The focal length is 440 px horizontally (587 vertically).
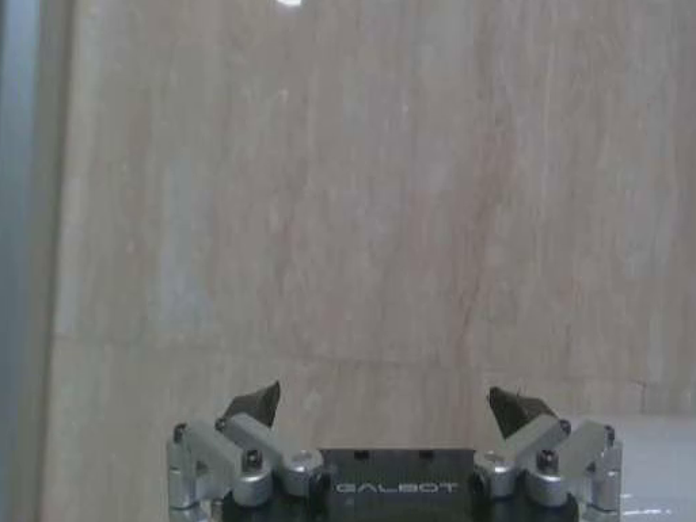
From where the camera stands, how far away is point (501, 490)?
0.124m

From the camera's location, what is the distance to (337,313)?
1.275ft

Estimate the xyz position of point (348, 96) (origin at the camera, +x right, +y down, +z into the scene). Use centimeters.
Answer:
(0.0, -11.2, 40.0)

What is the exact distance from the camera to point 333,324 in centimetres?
38.7

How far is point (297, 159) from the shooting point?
1.279ft

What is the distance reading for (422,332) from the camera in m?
0.400

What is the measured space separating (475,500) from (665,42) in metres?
0.515

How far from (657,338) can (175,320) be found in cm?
47.1

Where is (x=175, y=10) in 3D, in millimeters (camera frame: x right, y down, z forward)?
(-144, -158, 374)

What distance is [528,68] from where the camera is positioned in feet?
1.419

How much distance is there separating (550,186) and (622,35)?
0.516ft

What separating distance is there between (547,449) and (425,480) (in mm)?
40

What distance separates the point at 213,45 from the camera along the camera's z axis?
1.253 ft

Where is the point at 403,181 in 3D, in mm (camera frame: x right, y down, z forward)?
(52, -55, 405)

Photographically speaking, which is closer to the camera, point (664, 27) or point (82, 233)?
point (82, 233)

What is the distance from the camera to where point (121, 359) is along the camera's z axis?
0.356 metres

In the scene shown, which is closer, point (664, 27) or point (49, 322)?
point (49, 322)

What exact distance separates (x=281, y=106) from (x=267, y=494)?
0.306 m

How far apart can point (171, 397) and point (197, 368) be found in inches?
1.03

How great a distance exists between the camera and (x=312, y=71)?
39.6 centimetres
